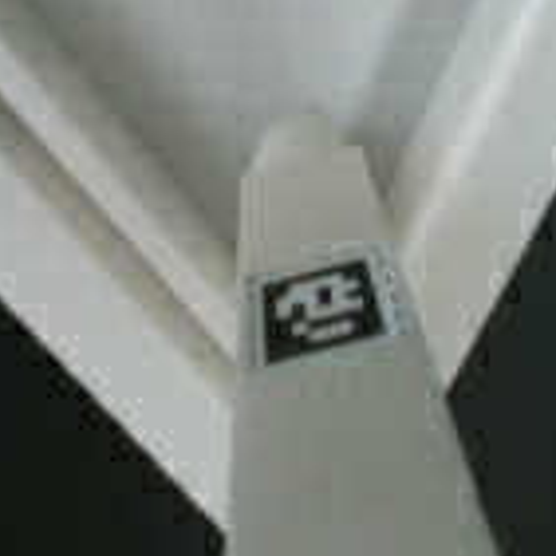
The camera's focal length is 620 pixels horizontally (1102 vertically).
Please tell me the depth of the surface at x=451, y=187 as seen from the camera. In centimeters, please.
16
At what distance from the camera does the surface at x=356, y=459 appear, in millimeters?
83
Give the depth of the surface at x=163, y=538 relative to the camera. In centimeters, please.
21
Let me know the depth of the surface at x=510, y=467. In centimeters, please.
21
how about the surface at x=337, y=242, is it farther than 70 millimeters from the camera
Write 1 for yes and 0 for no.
1
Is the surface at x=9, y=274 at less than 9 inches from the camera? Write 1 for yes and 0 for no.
1
